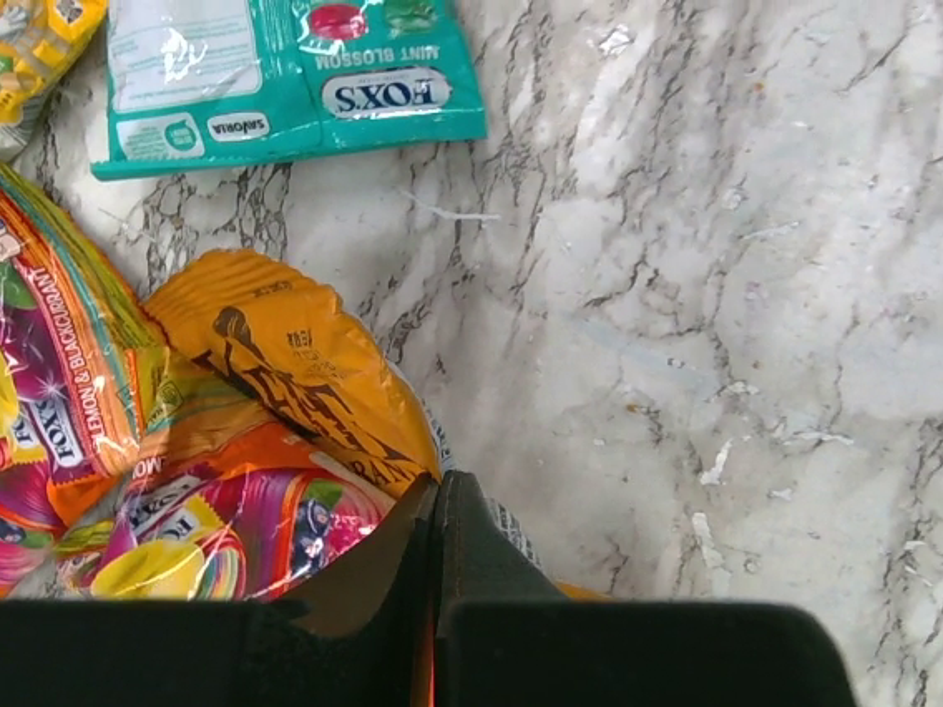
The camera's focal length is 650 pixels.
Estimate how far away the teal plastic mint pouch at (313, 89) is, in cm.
22.8
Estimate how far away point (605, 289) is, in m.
0.240
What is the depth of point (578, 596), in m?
0.255
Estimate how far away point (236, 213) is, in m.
0.254
